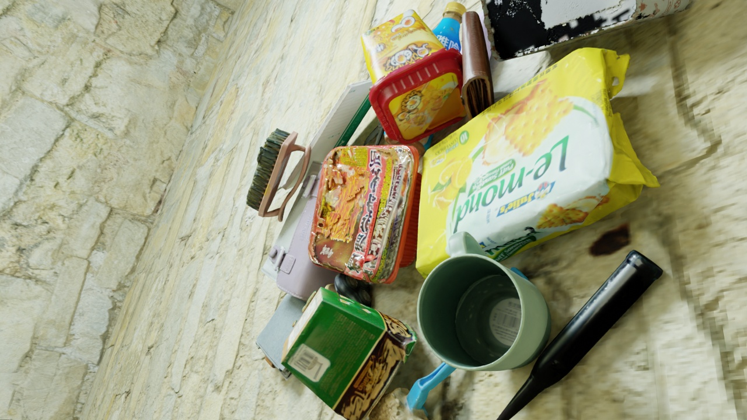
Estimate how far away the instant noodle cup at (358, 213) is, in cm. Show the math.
Opposite edges: (365, 146), (366, 282)
Physical size across the line of sight ≈ 17.2 cm
Size in the image = √((366 - 365)² + (282 - 146)²) = 136 px
Focal length ≈ 540 px
Depth = focal length × physical size / size in the image = 540 × 17.2 / 136 = 68.3 cm
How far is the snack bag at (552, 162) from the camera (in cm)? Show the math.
Opposite edges: (415, 264), (636, 154)
Physical size across the line of sight ≈ 23.6 cm
Size in the image = √((636 - 415)² + (264 - 154)²) = 247 px
Depth = focal length × physical size / size in the image = 540 × 23.6 / 247 = 51.6 cm
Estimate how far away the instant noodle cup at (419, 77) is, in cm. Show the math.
Opposite edges: (386, 22), (440, 130)
Physical size across the line of sight ≈ 14.7 cm
Size in the image = √((440 - 386)² + (130 - 22)²) = 121 px
Depth = focal length × physical size / size in the image = 540 × 14.7 / 121 = 65.6 cm
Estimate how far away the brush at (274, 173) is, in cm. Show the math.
Opposite edges: (294, 131), (263, 217)
Physical size across the line of sight ≈ 14.0 cm
Size in the image = √((294 - 263)² + (217 - 131)²) = 91 px
Depth = focal length × physical size / size in the image = 540 × 14.0 / 91 = 83.1 cm
